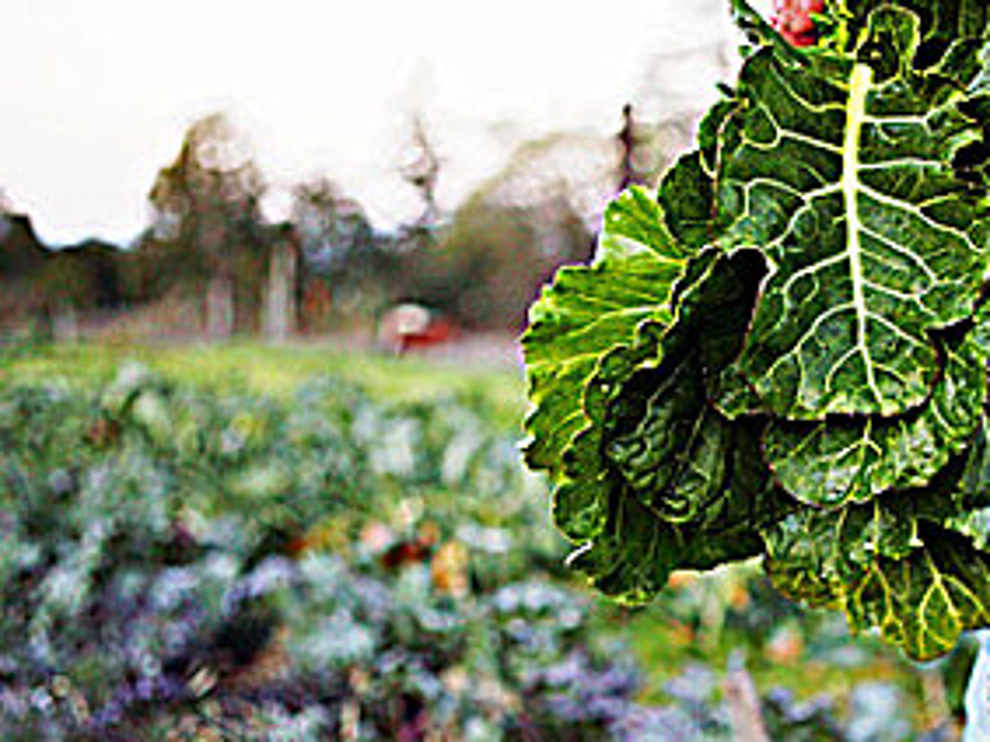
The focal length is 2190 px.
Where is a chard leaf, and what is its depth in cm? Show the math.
Pixel: (848, 232)
Edge pixels: (841, 54), (855, 411)
Size in pixels = √((855 - 841)² + (411 - 54)²) = 357 px
Real size ≈ 24.2 cm
Depth = focal length · real size / size in pixels = 2190 · 24.2 / 357 = 148.5 cm
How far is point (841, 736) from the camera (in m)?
2.506
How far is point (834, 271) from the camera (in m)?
1.485
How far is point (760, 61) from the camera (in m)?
1.470
